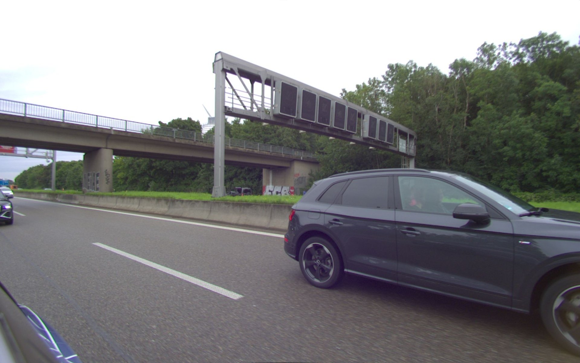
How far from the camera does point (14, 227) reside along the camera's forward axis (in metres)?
11.6

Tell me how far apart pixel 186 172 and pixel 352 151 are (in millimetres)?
47954

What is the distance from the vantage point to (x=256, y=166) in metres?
44.6

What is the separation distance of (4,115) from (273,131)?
44767mm

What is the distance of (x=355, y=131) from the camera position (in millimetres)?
23128

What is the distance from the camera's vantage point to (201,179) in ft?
216

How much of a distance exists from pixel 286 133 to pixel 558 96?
122ft

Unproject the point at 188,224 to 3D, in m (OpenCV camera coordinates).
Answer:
(-3.68, 1.62, 11.45)

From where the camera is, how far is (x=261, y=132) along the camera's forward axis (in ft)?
178

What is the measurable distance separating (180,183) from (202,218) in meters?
66.9

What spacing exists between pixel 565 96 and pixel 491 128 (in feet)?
31.8

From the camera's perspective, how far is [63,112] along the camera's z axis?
79.5 feet

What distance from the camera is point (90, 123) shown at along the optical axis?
2576 cm

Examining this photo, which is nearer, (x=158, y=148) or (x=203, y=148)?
(x=158, y=148)

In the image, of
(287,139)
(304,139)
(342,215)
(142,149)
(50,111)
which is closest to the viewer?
(342,215)

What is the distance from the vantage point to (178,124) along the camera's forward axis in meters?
77.0

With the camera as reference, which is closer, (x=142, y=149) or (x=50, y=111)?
(x=50, y=111)

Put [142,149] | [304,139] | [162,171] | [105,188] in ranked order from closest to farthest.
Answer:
[105,188], [142,149], [304,139], [162,171]

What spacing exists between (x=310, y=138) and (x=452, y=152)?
109 feet

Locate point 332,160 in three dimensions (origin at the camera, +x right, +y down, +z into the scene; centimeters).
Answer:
(659, -277, 4256)

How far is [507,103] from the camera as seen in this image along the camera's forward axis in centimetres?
3129

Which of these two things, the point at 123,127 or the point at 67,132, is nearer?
the point at 67,132

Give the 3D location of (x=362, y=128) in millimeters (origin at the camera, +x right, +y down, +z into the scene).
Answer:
(6361, -4179, 25047)
